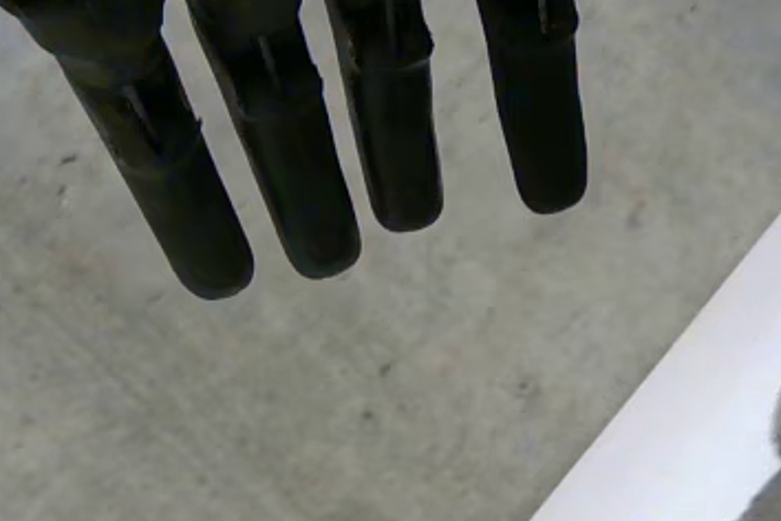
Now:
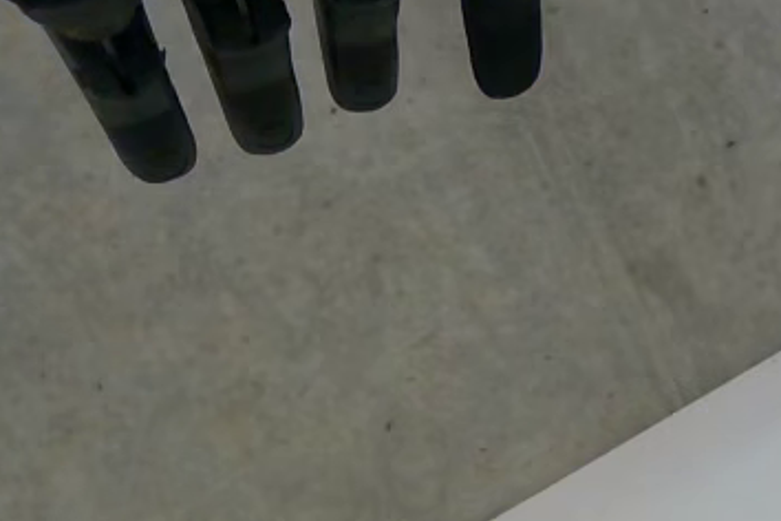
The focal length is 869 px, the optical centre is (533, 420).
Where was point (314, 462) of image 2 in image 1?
out of view
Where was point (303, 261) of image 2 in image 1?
out of view
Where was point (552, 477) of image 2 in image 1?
out of view
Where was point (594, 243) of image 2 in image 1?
[275, 519]
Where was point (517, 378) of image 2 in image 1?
out of view
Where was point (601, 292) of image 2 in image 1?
out of view
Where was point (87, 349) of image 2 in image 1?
out of view
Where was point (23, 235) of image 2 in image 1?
out of view
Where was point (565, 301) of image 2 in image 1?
out of view
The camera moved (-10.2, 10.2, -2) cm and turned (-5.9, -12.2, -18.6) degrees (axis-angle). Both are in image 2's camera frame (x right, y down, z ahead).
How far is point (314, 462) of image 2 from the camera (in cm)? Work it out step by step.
In image 1: out of view, so can't triangulate
Depth by eye: about 63.4 cm
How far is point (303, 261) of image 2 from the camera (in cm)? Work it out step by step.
In image 1: out of view, so can't triangulate
Depth by eye: about 62.4 cm
